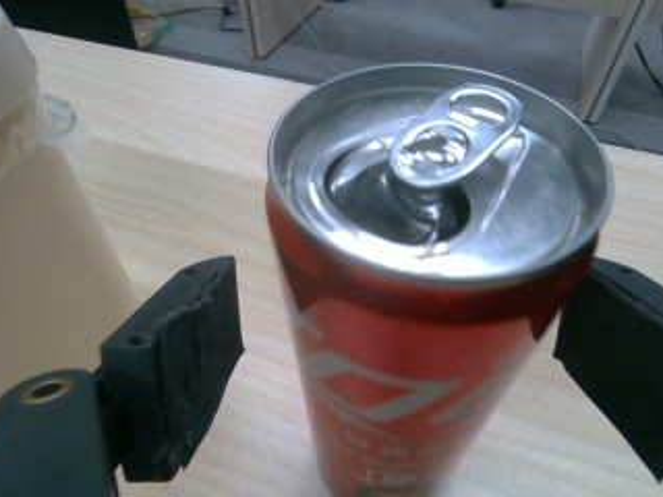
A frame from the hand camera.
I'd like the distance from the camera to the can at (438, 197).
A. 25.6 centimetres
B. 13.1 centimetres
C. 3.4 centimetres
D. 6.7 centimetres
D. 6.7 centimetres
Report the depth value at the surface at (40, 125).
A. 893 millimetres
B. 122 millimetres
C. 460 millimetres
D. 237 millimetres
B. 122 millimetres
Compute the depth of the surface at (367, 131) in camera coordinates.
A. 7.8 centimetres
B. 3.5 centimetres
A. 7.8 centimetres
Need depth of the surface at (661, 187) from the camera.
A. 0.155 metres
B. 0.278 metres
B. 0.278 metres
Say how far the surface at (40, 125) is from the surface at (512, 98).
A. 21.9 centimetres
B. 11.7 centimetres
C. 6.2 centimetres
B. 11.7 centimetres
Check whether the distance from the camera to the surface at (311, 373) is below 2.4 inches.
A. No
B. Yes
A. No
